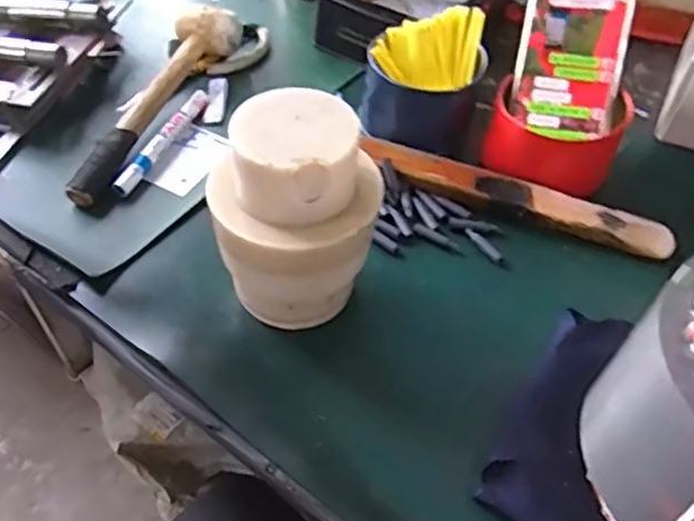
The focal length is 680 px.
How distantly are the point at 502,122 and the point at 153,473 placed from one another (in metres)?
0.773

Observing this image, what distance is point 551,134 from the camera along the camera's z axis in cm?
60.8

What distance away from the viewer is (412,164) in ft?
1.975

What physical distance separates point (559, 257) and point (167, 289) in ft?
1.030

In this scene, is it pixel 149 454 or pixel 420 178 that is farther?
pixel 149 454

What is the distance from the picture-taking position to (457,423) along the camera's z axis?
481mm

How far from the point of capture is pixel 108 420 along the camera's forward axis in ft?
3.441

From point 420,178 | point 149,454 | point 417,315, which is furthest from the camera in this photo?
point 149,454

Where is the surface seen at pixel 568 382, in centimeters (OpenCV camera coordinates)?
(14.4, 8.2, 47.6)

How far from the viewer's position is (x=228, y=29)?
2.249ft

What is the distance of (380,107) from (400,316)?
0.201 meters

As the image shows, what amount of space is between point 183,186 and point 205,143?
0.060 m

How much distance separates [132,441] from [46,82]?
61.3cm

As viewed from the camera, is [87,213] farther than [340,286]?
Yes

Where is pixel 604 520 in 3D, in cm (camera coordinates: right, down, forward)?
(14.5, 15.1, 41.0)

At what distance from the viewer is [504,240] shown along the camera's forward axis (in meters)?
0.577

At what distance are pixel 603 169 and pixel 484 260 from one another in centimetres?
13.3

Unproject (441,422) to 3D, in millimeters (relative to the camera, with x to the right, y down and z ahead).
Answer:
(63, 114, 482)

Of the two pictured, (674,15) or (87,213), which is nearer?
(87,213)

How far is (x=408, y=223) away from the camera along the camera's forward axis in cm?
57.8

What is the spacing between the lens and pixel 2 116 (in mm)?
619

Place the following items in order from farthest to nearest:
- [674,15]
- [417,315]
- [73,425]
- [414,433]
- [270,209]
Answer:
[73,425], [674,15], [417,315], [414,433], [270,209]

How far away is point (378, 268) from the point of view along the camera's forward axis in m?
0.552
